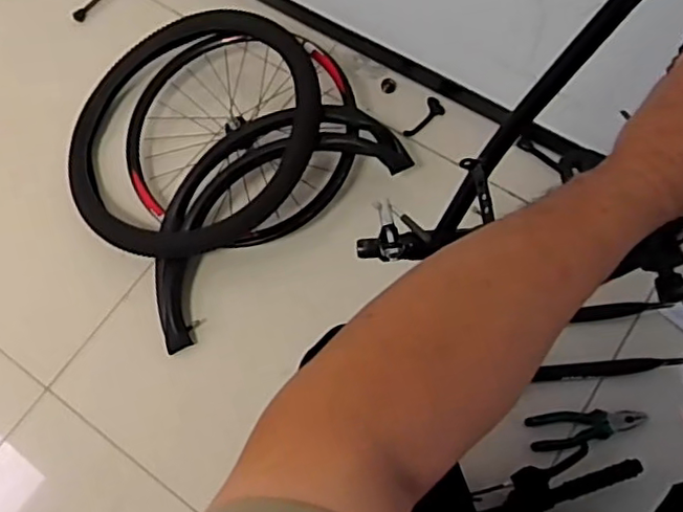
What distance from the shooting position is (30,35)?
1509 millimetres

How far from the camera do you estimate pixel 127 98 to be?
1.327 m

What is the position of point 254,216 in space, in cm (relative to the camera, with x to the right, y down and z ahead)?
(-15.7, -7.1, 116.1)

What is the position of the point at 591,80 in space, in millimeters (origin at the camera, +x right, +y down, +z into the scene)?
(439, -310, 1161)

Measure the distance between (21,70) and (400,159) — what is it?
35.97 inches

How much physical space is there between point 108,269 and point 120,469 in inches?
14.36

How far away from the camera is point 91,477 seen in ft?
3.642

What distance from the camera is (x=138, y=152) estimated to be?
4.255 ft

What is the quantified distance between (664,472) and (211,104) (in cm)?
104.8

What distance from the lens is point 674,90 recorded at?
0.375 meters

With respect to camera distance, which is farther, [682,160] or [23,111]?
[23,111]

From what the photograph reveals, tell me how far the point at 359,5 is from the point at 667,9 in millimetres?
592

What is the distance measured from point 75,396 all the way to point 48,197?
1.340ft

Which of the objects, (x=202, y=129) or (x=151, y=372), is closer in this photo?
(x=151, y=372)

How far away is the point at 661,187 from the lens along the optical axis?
36.8 centimetres

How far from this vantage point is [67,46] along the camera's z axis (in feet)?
4.840

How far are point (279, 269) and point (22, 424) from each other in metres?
0.539

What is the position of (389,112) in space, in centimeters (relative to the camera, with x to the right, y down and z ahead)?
(9.9, -29.8, 135.8)

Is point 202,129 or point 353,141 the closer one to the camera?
point 353,141

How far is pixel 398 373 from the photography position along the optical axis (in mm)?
280

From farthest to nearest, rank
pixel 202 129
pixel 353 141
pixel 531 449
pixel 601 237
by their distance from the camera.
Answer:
pixel 202 129
pixel 353 141
pixel 531 449
pixel 601 237

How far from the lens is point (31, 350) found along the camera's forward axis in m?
1.187

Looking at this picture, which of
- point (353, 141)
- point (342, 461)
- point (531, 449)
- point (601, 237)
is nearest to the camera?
point (342, 461)
